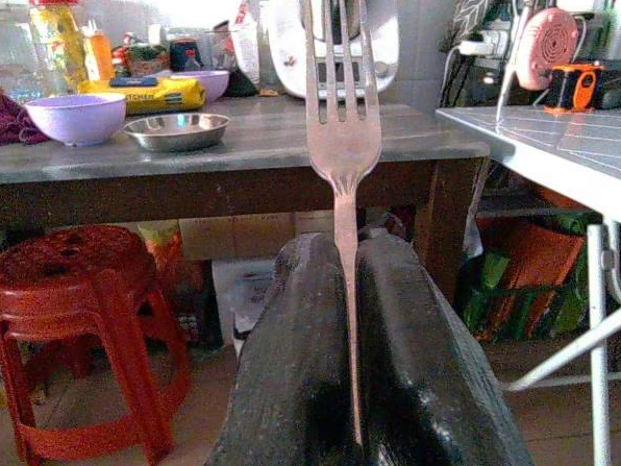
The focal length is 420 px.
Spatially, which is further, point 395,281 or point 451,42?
point 451,42

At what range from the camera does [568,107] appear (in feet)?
2.75

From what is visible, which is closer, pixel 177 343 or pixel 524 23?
pixel 524 23

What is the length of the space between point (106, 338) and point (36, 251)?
0.808 feet

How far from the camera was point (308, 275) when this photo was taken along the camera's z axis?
77 millimetres

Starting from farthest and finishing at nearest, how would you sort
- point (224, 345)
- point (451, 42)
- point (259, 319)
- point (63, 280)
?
point (224, 345)
point (451, 42)
point (63, 280)
point (259, 319)

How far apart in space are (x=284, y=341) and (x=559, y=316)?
1325mm

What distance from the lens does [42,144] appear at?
2.136 ft

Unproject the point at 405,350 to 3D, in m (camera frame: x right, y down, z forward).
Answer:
(0.014, 0.017, 0.061)

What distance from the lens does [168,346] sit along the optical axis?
3.623 ft

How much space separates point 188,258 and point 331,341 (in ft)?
3.70

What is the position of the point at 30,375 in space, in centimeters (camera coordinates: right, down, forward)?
(-66.1, 33.7, 97.8)

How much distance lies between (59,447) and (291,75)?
930mm

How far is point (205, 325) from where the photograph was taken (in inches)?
50.08

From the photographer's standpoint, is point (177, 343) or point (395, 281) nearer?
point (395, 281)

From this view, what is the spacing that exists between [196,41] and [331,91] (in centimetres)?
108.6

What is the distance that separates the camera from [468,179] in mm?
633

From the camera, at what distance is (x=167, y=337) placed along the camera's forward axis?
1091mm

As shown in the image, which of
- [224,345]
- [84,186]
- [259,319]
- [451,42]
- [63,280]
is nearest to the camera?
[259,319]

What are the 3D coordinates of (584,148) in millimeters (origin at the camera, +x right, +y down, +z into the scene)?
(373, -115, 580)

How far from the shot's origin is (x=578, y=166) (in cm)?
50.5

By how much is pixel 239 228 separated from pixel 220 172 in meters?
0.53

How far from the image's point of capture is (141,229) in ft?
3.73
